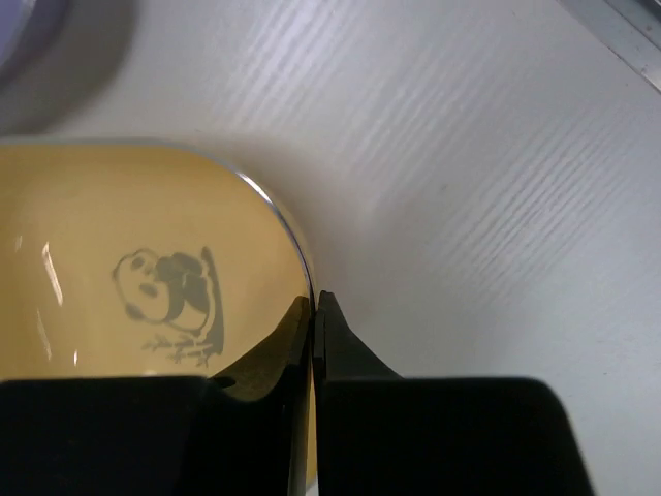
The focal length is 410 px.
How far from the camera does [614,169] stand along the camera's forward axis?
0.143 m

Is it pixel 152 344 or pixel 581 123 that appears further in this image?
pixel 152 344

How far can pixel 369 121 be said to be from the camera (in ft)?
0.477

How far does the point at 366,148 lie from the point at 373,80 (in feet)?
0.076

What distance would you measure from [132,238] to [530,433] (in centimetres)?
16.3

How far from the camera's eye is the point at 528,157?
0.145m

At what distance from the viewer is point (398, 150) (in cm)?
14.8

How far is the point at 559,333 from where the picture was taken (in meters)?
0.165

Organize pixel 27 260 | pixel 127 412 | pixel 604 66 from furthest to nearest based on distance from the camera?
1. pixel 27 260
2. pixel 604 66
3. pixel 127 412

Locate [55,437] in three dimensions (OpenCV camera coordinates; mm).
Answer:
(-21, 14, 31)

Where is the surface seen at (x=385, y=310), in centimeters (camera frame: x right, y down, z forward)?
(2.2, 2.5, 16.9)

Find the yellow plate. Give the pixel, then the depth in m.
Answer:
(124, 259), 0.165 m

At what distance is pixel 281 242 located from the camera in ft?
0.518

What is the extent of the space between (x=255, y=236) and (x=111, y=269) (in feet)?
0.208

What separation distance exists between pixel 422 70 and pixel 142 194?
11.3 centimetres

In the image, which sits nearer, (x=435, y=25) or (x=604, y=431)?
(x=435, y=25)

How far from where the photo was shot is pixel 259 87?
0.477 ft

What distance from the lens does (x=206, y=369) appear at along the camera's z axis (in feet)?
0.586
